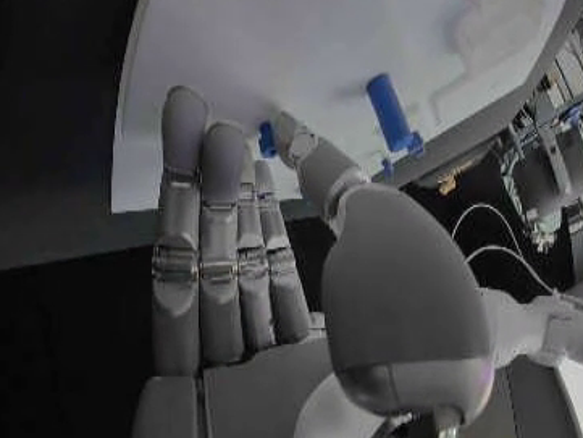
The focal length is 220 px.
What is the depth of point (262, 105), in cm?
12.5
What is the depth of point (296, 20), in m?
0.082
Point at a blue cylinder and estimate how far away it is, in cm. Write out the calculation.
Position in the image: (385, 102)
Opposite edges: (376, 76), (403, 149)
Size in pixels = √((403 − 376)² + (149 − 76)²) = 78 px
Real size ≈ 3.7 cm
Distance = focal length × real size ÷ size in pixels = 220 × 3.7 ÷ 78 = 10.4 cm
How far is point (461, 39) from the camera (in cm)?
11.7
